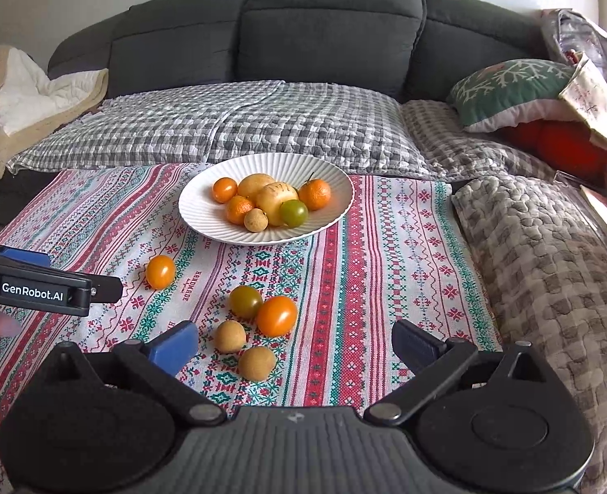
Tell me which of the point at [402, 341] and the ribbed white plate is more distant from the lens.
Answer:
the ribbed white plate
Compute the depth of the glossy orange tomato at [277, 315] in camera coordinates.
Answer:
244 millimeters
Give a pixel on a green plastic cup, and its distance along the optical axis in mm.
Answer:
I'd need a view that shows the green plastic cup, and this one doesn't.
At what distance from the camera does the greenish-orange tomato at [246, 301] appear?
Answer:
259 millimeters
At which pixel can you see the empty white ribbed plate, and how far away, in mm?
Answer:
The camera can't see the empty white ribbed plate from here.
